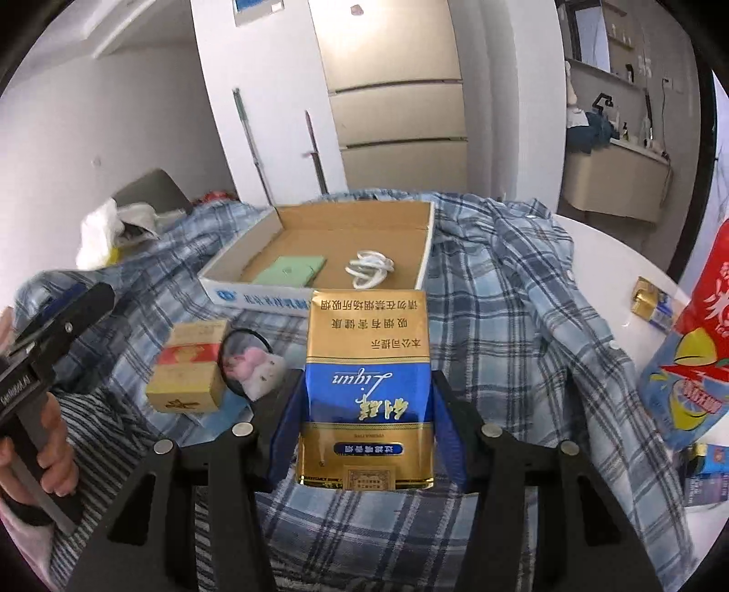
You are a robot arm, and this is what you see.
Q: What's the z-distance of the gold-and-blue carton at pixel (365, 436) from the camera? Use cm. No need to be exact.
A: about 10 cm
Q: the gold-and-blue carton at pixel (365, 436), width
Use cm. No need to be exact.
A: about 5 cm
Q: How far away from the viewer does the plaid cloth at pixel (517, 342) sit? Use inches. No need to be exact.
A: about 8 in
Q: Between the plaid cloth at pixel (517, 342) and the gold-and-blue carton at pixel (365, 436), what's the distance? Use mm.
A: about 164 mm
